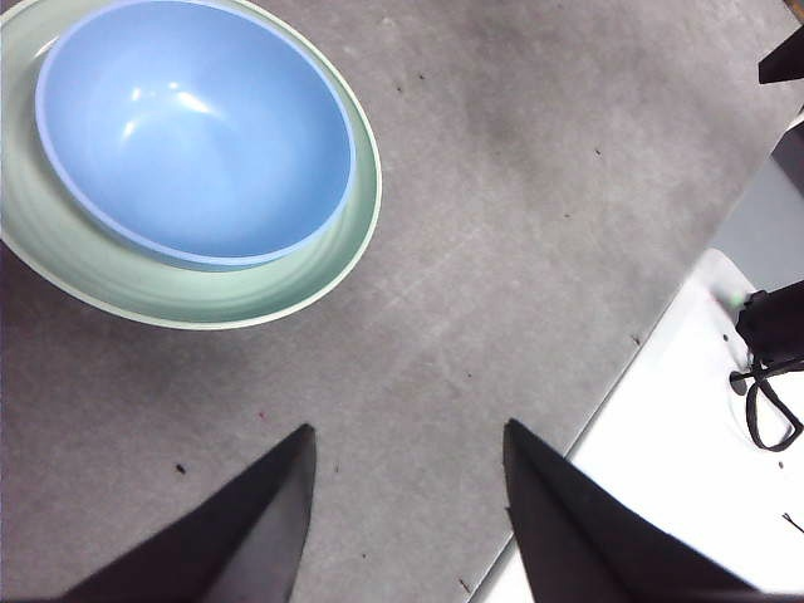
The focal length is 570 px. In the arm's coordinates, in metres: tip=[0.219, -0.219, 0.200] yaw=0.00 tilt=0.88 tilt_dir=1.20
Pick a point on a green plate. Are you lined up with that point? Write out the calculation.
Green plate: at (45, 229)
Going straight down, the gripper lands at: (263, 514)
Offset right in the image ≈ -0.114 m
Offset up in the image ≈ 0.115 m
Image right, in the arm's axes = (cos(yaw), sin(yaw)) = (cos(0.00), sin(0.00)) = (1.000, 0.000)
Image up, in the arm's axes = (-sin(yaw), cos(yaw)) = (0.000, 1.000)
Move = offset right * image right + offset up * image up = -0.114 * (1.000, 0.000) + 0.115 * (0.000, 1.000) = (-0.114, 0.115) m
Goal = tip + move = (0.219, -0.219) + (-0.114, 0.115) = (0.105, -0.104) m
Length of the move = sqrt((-0.114)^2 + 0.115^2) = 0.162 m
Lined up (within 0.02 m)? 0.162 >= 0.02, so no
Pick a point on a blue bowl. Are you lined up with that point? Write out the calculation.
Blue bowl: at (194, 131)
Going straight down, the gripper lands at: (263, 514)
Offset right in the image ≈ -0.062 m
Offset up in the image ≈ 0.199 m
Image right, in the arm's axes = (cos(yaw), sin(yaw)) = (cos(0.00), sin(0.00)) = (1.000, 0.000)
Image up, in the arm's axes = (-sin(yaw), cos(yaw)) = (0.000, 1.000)
Move = offset right * image right + offset up * image up = -0.062 * (1.000, 0.000) + 0.199 * (0.000, 1.000) = (-0.062, 0.199) m
Goal = tip + move = (0.219, -0.219) + (-0.062, 0.199) = (0.157, -0.020) m
Length of the move = sqrt((-0.062)^2 + 0.199^2) = 0.208 m
Lined up (within 0.02 m)? 0.208 >= 0.02, so no
